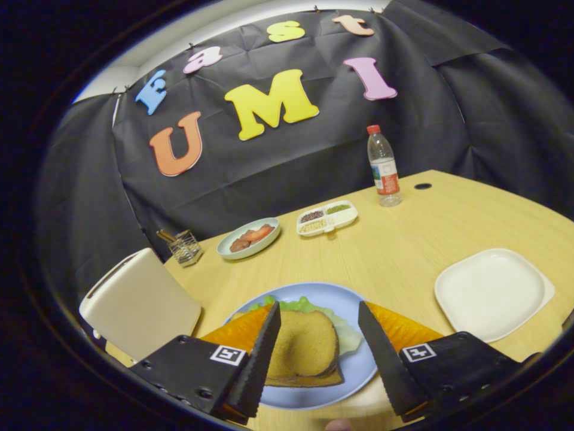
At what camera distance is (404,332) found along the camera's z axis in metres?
0.075

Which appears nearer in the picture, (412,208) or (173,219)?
(412,208)

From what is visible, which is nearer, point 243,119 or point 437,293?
point 437,293

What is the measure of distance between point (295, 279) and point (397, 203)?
34.0cm

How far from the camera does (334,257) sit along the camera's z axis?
0.349m

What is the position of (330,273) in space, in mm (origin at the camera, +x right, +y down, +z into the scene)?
(71, 113, 308)

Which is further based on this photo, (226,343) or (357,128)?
(357,128)

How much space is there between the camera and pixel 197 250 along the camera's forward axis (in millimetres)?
618

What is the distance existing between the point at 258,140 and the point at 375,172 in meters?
0.540

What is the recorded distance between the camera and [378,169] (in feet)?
1.402

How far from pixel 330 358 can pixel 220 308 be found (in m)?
0.259

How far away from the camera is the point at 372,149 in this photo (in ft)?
1.362

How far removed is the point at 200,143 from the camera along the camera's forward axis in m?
0.782

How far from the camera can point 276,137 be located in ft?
2.480

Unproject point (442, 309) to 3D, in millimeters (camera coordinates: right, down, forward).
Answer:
(170, 126, 138)

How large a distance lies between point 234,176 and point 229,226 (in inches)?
10.57

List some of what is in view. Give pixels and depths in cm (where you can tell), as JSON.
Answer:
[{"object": "pale green bowl", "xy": [249, 237], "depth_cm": 57.5}, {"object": "small wire holder", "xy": [184, 246]}, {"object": "wooden table", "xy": [415, 239], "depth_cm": 29.0}, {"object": "white square tray", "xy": [492, 293]}, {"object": "water bottle", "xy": [384, 167]}, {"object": "blue plate", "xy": [348, 299], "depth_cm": 19.9}]

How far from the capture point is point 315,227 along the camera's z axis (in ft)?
1.601
